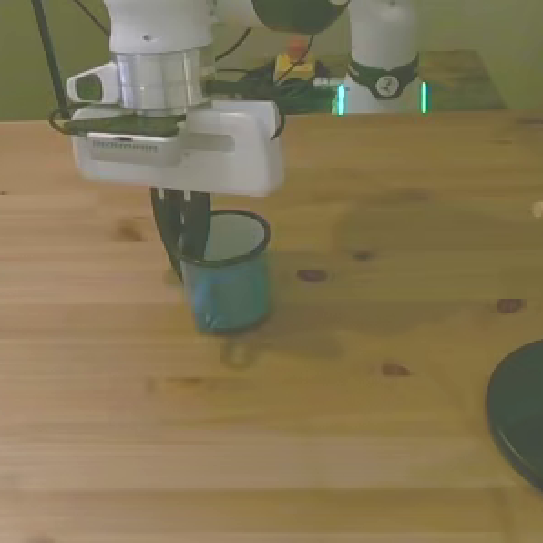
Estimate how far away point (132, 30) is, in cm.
57.6
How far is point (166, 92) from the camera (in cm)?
58.7
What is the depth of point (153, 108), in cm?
59.2
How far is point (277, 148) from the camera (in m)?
0.616
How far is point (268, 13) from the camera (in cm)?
59.4
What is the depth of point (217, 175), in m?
0.616
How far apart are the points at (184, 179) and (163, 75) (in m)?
0.098
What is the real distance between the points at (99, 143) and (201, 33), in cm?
14.7
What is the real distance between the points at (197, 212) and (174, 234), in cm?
3.1
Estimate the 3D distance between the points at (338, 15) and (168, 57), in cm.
14.6
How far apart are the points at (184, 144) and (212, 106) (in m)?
0.045
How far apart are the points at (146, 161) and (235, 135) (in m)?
0.096
